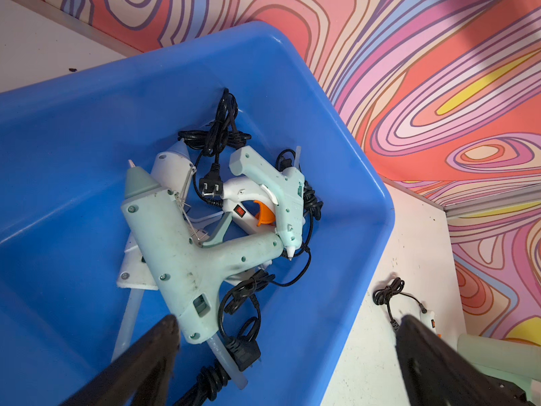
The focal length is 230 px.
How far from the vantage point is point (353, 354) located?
15.01 inches

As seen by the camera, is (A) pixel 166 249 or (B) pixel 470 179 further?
(B) pixel 470 179

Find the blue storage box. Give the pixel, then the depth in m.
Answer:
[66, 140], 0.188 m

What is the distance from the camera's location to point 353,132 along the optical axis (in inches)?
18.11

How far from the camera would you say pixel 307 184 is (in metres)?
0.37

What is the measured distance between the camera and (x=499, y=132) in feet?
1.36

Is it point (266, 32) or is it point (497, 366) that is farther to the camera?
point (497, 366)

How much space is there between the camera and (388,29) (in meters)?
0.28

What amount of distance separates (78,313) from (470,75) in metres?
0.57

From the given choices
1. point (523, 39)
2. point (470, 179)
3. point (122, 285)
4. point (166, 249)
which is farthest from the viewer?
point (470, 179)

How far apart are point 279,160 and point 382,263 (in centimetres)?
31.4

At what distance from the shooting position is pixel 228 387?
0.25m

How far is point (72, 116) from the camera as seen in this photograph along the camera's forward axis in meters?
0.17

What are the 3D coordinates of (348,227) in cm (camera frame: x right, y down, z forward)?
(12.4, 3.6, 34.9)

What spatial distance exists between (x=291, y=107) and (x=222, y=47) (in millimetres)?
121

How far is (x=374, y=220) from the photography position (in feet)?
1.07

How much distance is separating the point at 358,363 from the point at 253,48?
0.48 metres

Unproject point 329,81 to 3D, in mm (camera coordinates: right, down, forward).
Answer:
(97, -185, 358)
